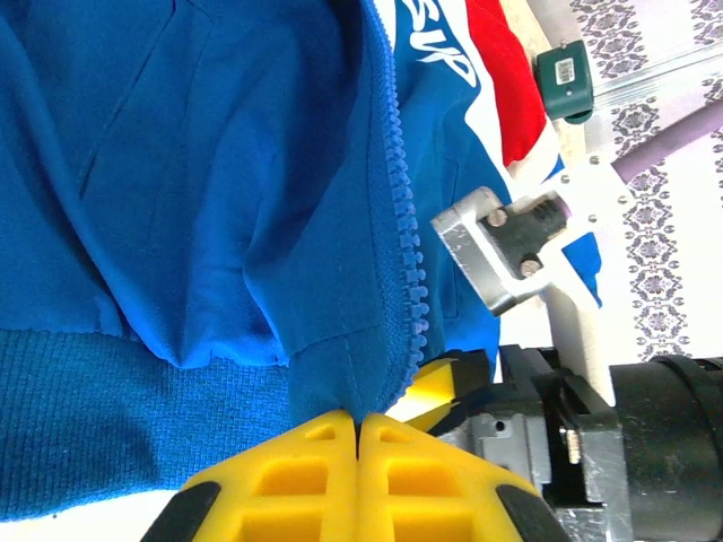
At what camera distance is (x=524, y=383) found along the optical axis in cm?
14.4

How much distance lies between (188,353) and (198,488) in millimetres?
97

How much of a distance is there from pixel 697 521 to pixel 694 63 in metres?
0.85

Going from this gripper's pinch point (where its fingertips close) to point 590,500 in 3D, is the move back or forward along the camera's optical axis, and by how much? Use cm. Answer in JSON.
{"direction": "forward", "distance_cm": 2.5}

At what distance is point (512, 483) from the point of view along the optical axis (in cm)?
6.5

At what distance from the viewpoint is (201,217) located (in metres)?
0.16

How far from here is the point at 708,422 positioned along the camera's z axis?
136mm

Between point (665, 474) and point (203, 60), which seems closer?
point (665, 474)

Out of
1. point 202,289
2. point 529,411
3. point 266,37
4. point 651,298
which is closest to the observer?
point 529,411

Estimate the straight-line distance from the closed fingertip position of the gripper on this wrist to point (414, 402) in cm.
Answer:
10.4

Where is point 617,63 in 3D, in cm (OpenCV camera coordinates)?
(44.8, -35.9, 74.8)

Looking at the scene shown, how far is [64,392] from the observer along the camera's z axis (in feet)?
0.42

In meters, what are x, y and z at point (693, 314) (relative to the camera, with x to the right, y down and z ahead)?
(0.516, 0.061, 0.669)

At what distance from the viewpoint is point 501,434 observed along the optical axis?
128mm

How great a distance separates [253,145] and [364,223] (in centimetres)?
8.5

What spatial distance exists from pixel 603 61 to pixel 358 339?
33.61 inches

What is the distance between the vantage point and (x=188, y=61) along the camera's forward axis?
0.17m

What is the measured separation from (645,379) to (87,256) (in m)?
0.19

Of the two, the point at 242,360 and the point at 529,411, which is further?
the point at 242,360

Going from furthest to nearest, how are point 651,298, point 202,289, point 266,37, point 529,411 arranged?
point 651,298
point 266,37
point 202,289
point 529,411

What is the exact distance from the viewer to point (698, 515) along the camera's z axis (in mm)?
133

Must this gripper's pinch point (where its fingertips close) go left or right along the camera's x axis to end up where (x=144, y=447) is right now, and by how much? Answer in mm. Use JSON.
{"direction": "left", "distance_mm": 69}

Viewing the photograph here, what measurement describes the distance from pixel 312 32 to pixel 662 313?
0.73 meters

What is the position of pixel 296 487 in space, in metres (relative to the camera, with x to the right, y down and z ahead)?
(-0.010, 0.036, 0.074)

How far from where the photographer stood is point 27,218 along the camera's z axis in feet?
0.42

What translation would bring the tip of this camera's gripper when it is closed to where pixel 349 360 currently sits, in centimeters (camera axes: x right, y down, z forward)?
(-0.2, -1.4, 0.9)

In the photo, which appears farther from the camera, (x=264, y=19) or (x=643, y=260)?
(x=643, y=260)
